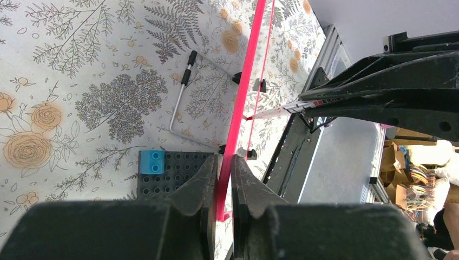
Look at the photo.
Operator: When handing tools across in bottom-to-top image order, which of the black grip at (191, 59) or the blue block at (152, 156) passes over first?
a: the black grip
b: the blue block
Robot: b
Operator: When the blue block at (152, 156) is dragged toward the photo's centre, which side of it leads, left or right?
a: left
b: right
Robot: b
